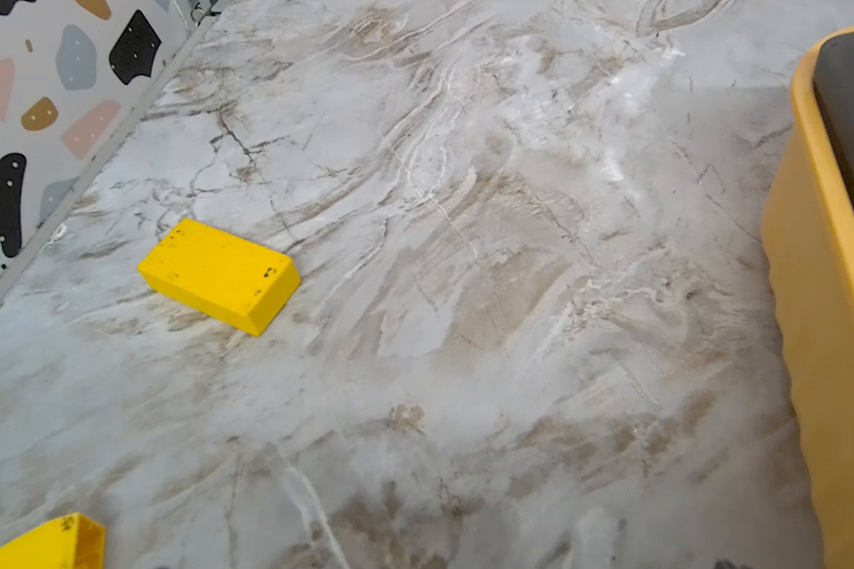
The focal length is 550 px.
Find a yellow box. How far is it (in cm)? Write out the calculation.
Position in the image: (236, 280)
Edges: (202, 312), (236, 237)
Apparent size = √((236 - 202)² + (312 - 237)²) = 82 px
Actual size ≈ 3.2 cm
Distance from the camera = focal length · actual size / apparent size = 550 · 3.2 / 82 = 21.5 cm
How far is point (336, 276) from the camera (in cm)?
23.5
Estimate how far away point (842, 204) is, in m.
0.143
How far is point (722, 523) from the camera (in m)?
0.162
